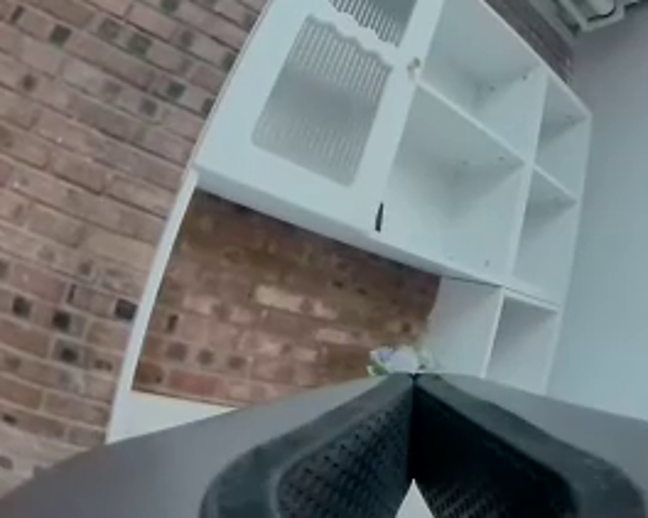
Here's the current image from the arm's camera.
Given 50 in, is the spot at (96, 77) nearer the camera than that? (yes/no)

yes

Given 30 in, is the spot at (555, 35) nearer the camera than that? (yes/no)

no

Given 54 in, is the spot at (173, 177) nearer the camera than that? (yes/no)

yes

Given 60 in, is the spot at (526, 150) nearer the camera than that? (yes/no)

yes

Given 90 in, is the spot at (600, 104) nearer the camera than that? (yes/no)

yes

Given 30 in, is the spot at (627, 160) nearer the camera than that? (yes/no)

no

